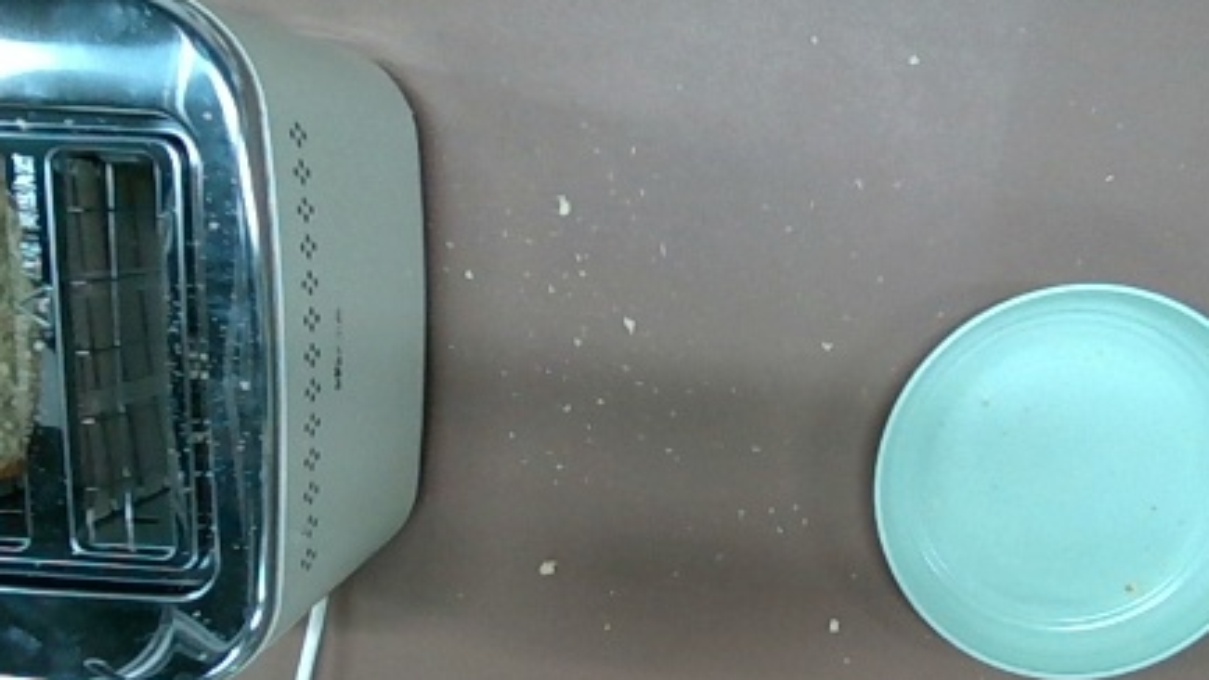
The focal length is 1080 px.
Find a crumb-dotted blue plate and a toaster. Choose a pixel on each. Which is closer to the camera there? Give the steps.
Crumb-dotted blue plate: at (1079, 491), depth: about 54.1 cm
Toaster: at (213, 171), depth: about 34.8 cm
Depths: 34.8 < 54.1
Closer to the camera: toaster
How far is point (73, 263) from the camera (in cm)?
36.7
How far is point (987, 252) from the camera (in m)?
0.525
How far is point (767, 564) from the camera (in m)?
0.558
